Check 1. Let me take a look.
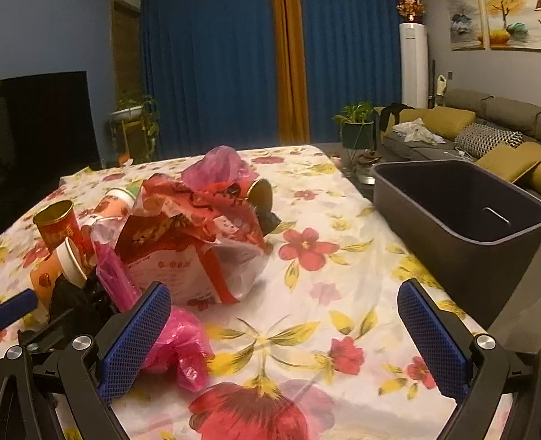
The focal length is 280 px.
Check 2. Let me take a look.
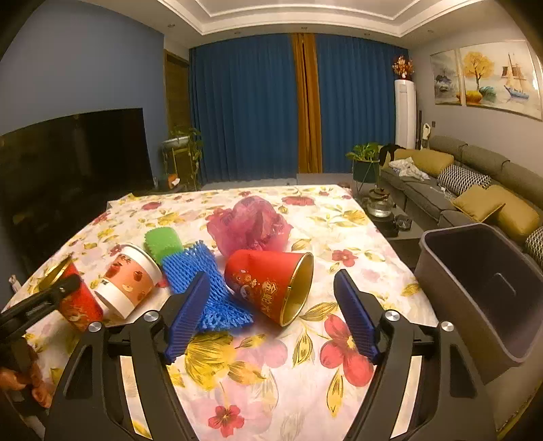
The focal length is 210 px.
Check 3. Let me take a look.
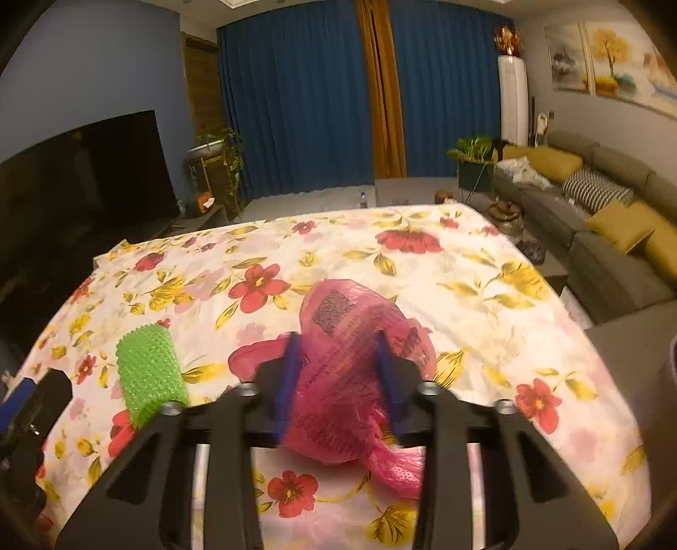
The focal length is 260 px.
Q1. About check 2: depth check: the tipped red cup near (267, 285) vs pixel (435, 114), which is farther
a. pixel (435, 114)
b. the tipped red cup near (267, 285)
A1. a.

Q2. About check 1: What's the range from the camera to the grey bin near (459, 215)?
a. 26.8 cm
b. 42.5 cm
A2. b.

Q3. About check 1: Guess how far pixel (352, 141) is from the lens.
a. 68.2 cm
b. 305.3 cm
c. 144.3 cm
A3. c.

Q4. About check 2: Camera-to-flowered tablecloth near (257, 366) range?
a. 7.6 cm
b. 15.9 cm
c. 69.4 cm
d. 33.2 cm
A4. b.

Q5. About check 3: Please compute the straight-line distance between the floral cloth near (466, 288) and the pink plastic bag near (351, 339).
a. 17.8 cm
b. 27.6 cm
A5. a.

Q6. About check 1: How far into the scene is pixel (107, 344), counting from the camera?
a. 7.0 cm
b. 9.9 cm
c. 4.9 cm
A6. a.

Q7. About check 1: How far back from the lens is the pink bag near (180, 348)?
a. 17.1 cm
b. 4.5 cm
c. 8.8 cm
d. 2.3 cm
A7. a.

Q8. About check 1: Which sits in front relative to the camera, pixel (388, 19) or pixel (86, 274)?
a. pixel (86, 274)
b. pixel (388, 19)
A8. a.

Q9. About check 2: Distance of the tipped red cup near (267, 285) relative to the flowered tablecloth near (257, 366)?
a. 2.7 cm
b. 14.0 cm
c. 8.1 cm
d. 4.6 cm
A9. c.

